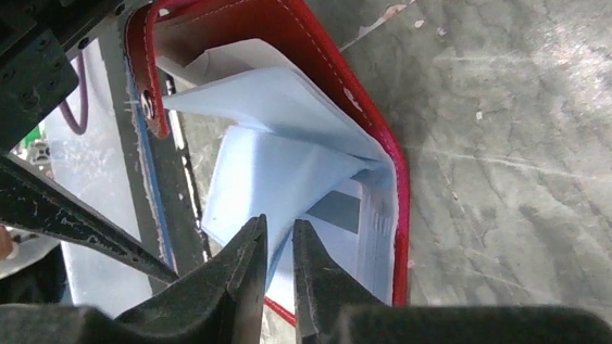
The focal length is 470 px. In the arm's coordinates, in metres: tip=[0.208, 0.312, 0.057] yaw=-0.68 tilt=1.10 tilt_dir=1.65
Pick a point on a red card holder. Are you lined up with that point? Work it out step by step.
Red card holder: at (187, 24)
Spot straight below the gripper: (358, 211)
Error right in the picture: about -0.024 m
Error up in the picture: about 0.063 m
Picture right, in the arm's axes = (cos(yaw), sin(yaw)) = (cos(-0.68), sin(-0.68)) = (0.778, -0.629)
Picture up, in the arm's axes = (-sin(yaw), cos(yaw)) = (0.629, 0.778)
Move = error right * picture right + error up * picture up = -0.024 * (0.778, -0.629) + 0.063 * (0.629, 0.778) = (0.021, 0.064) m
Goal = tip + move = (0.208, 0.312) + (0.021, 0.064) = (0.229, 0.376) m
Distance to move = sqrt(0.021^2 + 0.064^2) = 0.067 m
Lined up (within 0.02 m)? 0.067 >= 0.02, so no
